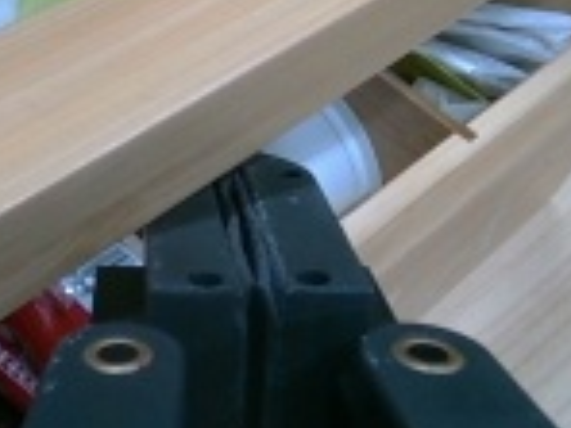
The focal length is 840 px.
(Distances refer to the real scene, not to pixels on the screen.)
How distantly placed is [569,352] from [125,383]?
7.76 inches

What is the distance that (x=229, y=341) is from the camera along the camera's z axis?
0.078 metres

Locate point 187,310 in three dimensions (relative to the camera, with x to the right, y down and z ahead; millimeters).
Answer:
(-9, 9, 77)

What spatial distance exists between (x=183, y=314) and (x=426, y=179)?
0.317 ft

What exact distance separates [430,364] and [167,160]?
3.1 centimetres

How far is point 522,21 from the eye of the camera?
0.206m

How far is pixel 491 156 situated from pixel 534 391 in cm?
8.3

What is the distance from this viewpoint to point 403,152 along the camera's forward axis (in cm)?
18.3

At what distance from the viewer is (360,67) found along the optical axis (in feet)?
0.335

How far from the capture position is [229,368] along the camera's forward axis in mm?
78

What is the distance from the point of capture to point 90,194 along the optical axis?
0.077 m

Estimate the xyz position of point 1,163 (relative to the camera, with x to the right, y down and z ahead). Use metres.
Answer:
(-0.026, -0.005, 0.073)

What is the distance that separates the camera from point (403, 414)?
0.068 m

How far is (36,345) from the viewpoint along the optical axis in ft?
0.422

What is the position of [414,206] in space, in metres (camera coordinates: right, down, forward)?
(0.023, -0.002, 0.162)

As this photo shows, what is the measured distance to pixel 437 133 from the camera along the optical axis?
17.6 centimetres

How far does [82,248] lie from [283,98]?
28 mm
